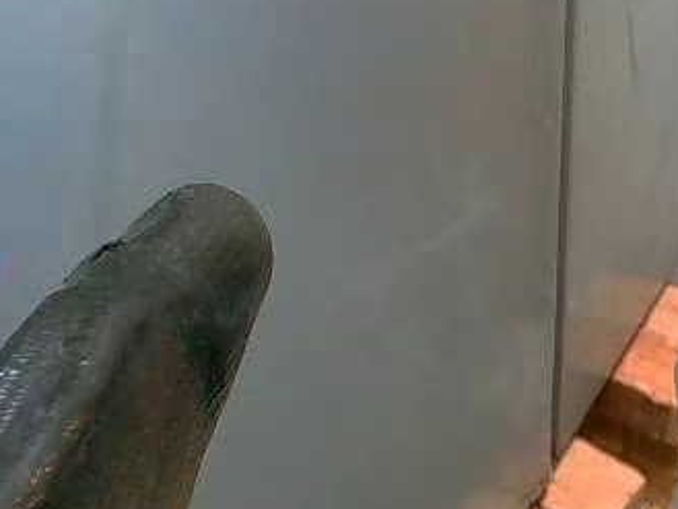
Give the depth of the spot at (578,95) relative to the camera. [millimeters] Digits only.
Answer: 591
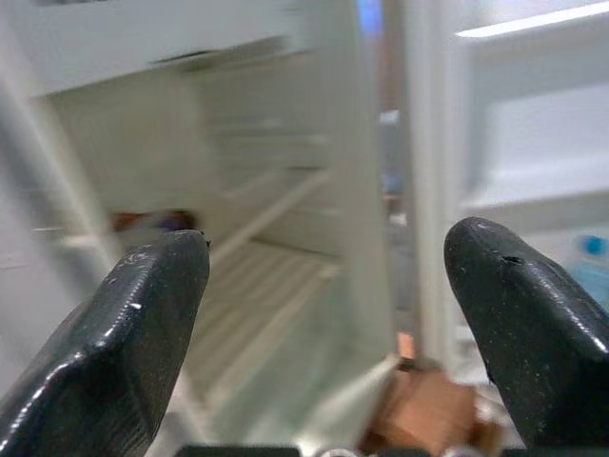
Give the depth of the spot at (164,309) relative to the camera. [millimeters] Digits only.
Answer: 73
